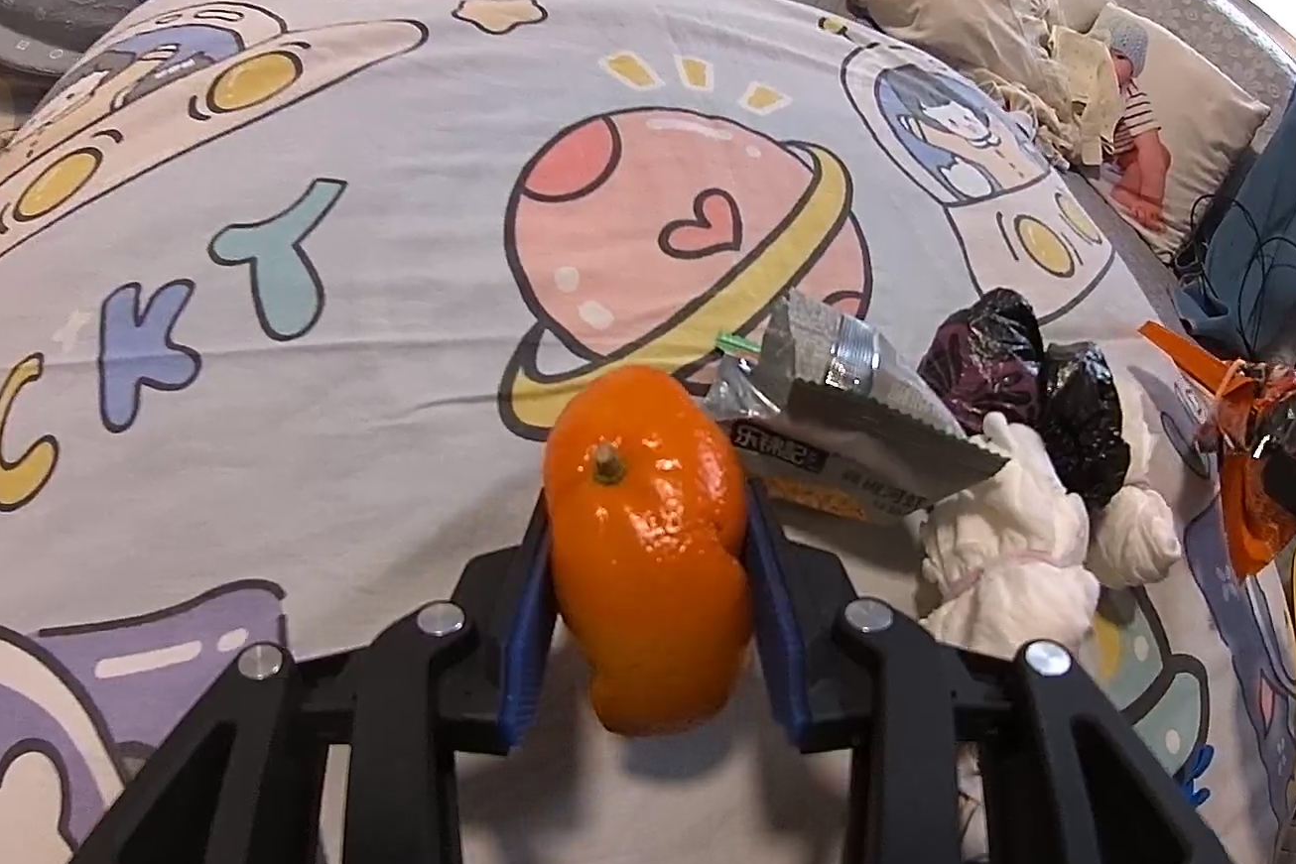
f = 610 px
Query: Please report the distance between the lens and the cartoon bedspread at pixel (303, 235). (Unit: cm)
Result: It's roughly 17.9 cm from the lens.
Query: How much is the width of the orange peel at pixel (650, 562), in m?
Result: That'd be about 0.032 m.
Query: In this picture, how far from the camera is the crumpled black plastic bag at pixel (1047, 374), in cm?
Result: 15.7 cm or so.
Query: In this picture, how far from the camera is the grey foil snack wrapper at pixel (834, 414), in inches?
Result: Around 5.5 in.
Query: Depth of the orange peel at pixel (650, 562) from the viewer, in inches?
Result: 3.5 in.
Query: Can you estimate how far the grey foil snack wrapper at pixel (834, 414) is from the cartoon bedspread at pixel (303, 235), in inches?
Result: It's about 6.8 in.
